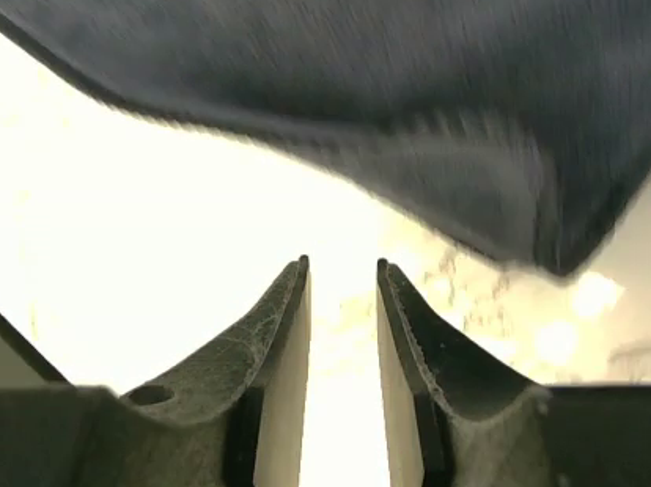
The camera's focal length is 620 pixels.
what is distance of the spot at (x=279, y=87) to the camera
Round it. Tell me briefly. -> 0.18 m, roughly.
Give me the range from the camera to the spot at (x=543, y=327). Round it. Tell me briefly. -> Roughly 0.17 m.
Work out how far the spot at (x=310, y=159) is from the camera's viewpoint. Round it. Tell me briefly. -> About 0.19 m from the camera.
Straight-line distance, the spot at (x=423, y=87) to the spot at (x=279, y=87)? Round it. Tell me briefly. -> About 0.05 m apart.
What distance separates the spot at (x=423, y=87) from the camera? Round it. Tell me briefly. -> Estimated at 0.16 m.
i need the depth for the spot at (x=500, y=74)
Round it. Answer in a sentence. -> The spot at (x=500, y=74) sits about 0.15 m away.
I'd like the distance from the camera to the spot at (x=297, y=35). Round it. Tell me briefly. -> Roughly 0.17 m from the viewpoint.
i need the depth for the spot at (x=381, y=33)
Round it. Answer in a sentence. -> I'd say 0.16 m.
